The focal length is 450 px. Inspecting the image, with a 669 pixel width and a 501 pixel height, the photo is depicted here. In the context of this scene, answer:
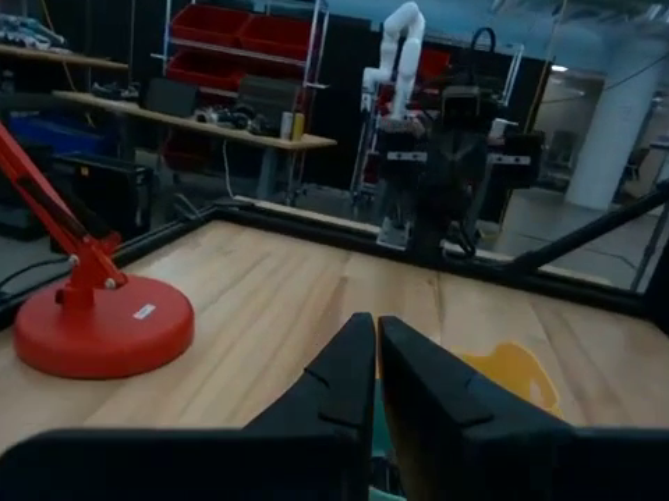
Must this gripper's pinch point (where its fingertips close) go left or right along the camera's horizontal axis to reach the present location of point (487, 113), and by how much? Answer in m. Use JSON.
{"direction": "right", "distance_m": 0.180}

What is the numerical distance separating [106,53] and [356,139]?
219.9cm

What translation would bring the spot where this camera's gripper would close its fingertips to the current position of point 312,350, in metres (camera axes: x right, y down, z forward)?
(-0.031, 0.080, 0.343)

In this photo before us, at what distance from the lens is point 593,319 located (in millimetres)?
661

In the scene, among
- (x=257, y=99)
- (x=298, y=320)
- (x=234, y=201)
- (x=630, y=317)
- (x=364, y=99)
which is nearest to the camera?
(x=298, y=320)

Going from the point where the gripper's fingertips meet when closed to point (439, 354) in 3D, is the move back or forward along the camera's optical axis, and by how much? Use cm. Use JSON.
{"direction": "back", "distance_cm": 2.8}

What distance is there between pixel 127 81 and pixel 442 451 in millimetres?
4182

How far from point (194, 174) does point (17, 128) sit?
3.903 ft

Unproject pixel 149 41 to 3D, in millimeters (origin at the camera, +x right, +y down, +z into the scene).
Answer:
(-1507, -1713, 3674)

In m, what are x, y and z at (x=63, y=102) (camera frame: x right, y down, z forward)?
(-1.903, -1.043, 3.147)

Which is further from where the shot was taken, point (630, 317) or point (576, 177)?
point (576, 177)

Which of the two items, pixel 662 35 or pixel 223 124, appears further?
pixel 662 35

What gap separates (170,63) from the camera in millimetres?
3584

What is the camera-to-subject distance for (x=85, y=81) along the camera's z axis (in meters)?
3.390

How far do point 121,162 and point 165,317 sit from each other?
2.292 meters

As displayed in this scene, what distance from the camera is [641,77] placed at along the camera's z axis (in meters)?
3.653

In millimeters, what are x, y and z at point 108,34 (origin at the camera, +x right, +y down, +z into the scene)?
(-1871, -1791, 3710)

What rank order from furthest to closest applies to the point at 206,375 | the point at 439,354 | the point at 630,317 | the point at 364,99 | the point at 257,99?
the point at 257,99, the point at 364,99, the point at 630,317, the point at 206,375, the point at 439,354

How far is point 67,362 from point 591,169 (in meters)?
4.273

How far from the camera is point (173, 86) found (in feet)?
9.114

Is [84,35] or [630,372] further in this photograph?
[84,35]

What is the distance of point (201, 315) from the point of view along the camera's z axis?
1.562 ft

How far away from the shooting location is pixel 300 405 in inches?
2.47

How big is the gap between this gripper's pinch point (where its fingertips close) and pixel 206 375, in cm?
31.2

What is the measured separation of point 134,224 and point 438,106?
214.1 cm

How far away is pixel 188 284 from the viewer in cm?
53.7

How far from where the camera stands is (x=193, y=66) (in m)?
3.589
